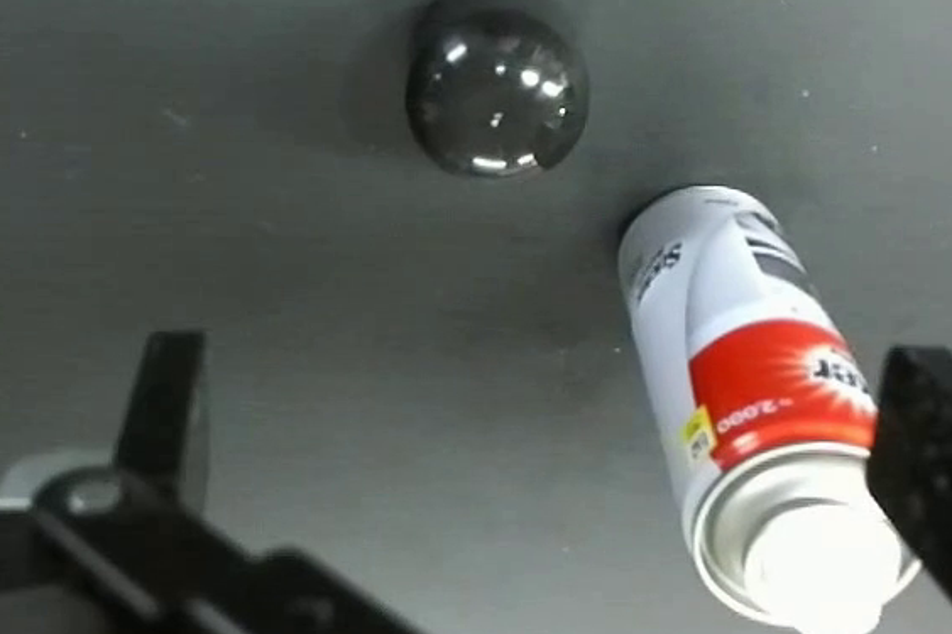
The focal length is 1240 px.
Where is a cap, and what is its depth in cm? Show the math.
Pixel: (497, 83)
Opposite edges: (406, 78), (587, 78)
Apparent size = 587 − 406 = 181 px
True size ≈ 5.0 cm
Depth = focal length × true size ÷ apparent size = 1240 × 5.0 ÷ 181 = 34.3 cm
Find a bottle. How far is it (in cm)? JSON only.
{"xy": [749, 357], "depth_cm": 30.2}
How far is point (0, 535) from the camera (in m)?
0.115
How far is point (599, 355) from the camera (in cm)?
42.6
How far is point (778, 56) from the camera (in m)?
0.373
